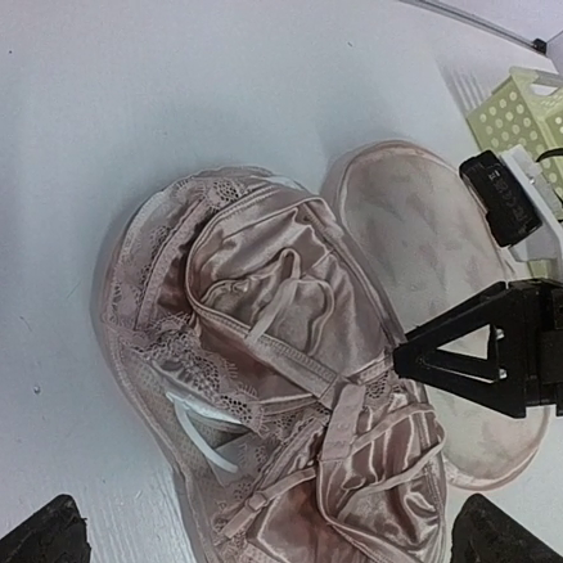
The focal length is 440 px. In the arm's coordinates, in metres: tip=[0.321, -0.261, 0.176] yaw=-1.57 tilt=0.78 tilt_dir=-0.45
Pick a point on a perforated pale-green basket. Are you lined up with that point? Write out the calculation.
Perforated pale-green basket: at (535, 121)
Where the gripper would land if lowered straight down: (160, 455)
Offset right in the image ≈ 0.305 m
Offset up in the image ≈ 0.280 m
Image right, in the arm's axes = (cos(yaw), sin(yaw)) = (cos(-1.57), sin(-1.57)) = (0.001, -1.000)
Image up, in the arm's axes = (-sin(yaw), cos(yaw)) = (1.000, 0.001)
Move = offset right · image right + offset up · image up = 0.305 · (0.001, -1.000) + 0.280 · (1.000, 0.001) = (0.280, -0.305) m
Goal = tip + move = (0.321, -0.261) + (0.280, -0.305) = (0.601, -0.566) m
Distance to move = √(0.280² + (-0.305)²) = 0.414 m
Lined up (within 0.02 m)? 0.414 ≥ 0.02, so no
